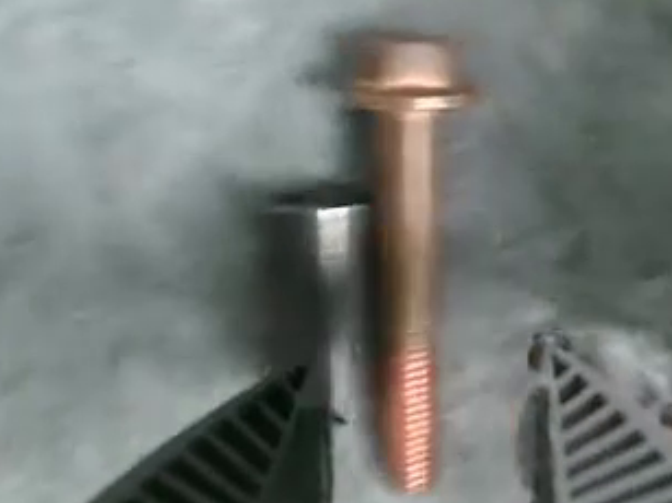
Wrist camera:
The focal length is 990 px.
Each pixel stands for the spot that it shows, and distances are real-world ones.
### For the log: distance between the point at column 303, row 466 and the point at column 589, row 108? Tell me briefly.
Looks like 7.4 centimeters.

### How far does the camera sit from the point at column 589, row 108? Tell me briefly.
Estimated at 15.5 centimeters.

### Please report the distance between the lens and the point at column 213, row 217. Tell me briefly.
16.5 centimeters from the camera.

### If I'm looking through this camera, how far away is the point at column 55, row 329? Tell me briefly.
17.2 centimeters or so.

